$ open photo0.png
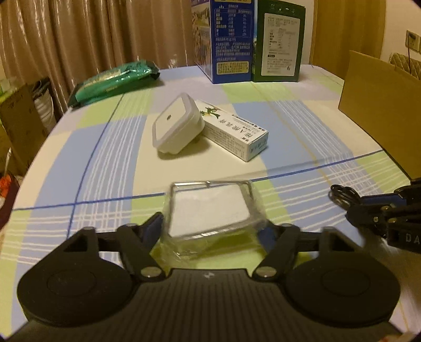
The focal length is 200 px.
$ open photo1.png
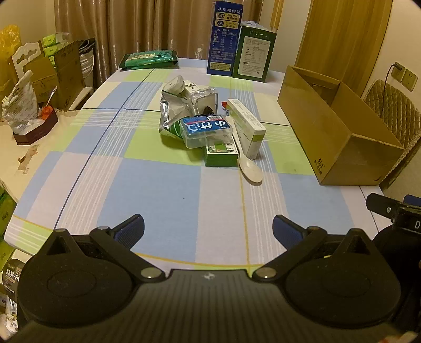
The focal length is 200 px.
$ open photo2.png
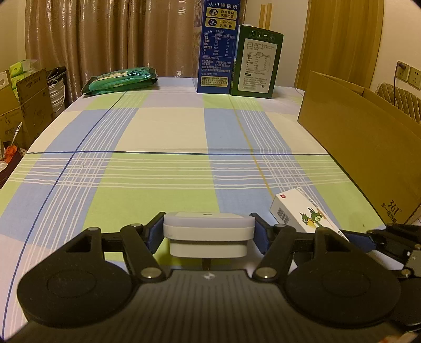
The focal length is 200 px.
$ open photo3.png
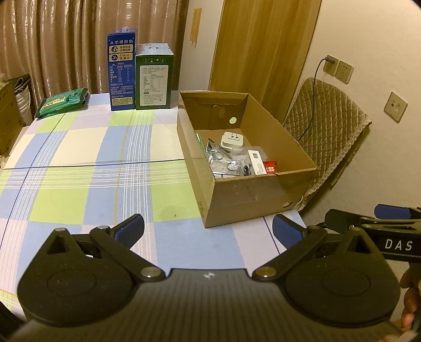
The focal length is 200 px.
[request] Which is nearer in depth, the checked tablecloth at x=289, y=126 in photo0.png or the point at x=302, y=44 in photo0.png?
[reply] Between the checked tablecloth at x=289, y=126 in photo0.png and the point at x=302, y=44 in photo0.png, the one closer to the camera is the checked tablecloth at x=289, y=126 in photo0.png.
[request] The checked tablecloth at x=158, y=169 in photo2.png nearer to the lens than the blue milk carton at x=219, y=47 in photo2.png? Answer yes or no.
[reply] Yes
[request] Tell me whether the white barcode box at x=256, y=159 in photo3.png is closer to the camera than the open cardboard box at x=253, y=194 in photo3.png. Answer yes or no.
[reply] No
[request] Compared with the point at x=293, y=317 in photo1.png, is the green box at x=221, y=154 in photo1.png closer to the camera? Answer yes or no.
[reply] No
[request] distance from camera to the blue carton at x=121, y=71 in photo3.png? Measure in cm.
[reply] The camera sees the blue carton at x=121, y=71 in photo3.png at a depth of 52.1 cm.
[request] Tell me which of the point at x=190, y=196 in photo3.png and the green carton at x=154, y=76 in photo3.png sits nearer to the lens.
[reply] Comparing the point at x=190, y=196 in photo3.png with the green carton at x=154, y=76 in photo3.png, the nearer to the camera is the point at x=190, y=196 in photo3.png.
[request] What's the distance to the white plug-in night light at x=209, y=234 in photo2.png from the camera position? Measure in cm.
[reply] The white plug-in night light at x=209, y=234 in photo2.png has a depth from the camera of 11.3 cm.
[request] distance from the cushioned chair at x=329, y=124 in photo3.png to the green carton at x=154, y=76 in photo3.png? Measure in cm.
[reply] The actual distance between the cushioned chair at x=329, y=124 in photo3.png and the green carton at x=154, y=76 in photo3.png is close to 69.6 cm.
